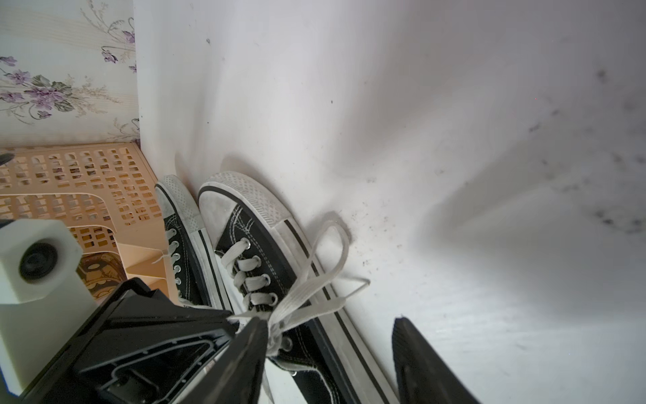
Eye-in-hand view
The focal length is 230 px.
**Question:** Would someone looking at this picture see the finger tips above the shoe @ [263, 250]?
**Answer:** No.

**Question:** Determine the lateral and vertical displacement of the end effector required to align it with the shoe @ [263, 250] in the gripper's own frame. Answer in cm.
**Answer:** Move the gripper 4.8 cm left and 2.3 cm down.

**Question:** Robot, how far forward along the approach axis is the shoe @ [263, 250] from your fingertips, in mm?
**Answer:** About 79 mm.

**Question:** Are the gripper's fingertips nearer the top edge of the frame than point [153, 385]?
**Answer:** Yes.

